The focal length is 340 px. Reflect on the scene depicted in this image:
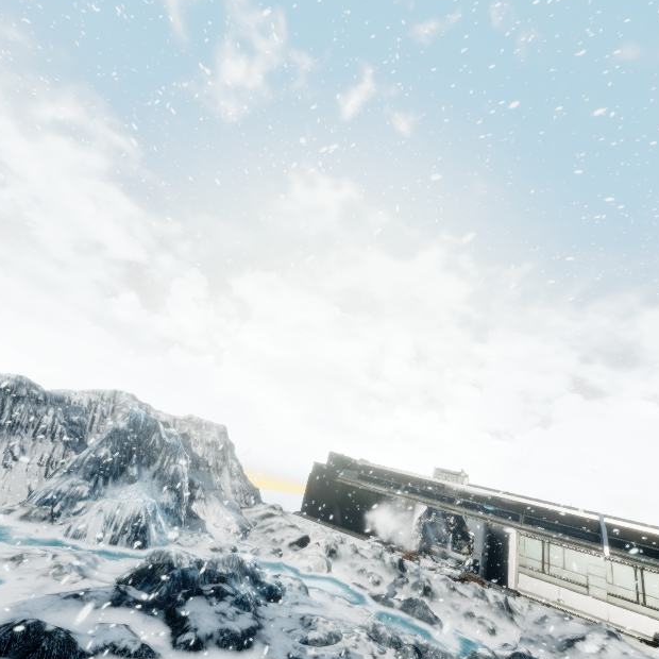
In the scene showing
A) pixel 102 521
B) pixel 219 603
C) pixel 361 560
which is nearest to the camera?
pixel 219 603

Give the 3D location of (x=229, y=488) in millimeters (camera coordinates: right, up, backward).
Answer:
(-6840, -10975, -23306)

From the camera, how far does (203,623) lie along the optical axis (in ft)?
28.9

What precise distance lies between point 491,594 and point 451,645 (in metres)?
4.66

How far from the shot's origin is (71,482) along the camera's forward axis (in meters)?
15.9

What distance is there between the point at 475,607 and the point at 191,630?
12562mm

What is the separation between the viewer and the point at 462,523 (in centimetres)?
2683

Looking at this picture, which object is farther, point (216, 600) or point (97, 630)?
point (216, 600)

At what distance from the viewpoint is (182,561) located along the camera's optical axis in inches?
419

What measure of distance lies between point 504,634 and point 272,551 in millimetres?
10519

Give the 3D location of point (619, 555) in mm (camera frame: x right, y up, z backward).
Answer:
(13931, -10937, -16137)

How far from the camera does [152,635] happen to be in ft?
27.3

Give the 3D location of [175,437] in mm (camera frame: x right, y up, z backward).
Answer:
(-10280, -7354, -22937)

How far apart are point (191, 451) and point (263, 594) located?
14.2 m

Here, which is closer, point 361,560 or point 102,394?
point 361,560

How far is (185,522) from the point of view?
18.1m

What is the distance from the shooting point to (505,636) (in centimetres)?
1340

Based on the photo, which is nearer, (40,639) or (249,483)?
(40,639)

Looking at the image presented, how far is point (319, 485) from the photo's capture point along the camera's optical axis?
2557 centimetres

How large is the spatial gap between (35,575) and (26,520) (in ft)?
16.6

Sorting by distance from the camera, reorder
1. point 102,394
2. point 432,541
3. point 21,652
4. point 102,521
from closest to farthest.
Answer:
point 21,652 < point 102,521 < point 102,394 < point 432,541

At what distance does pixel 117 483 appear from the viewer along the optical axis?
56.2 feet

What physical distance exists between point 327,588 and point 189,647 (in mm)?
9028
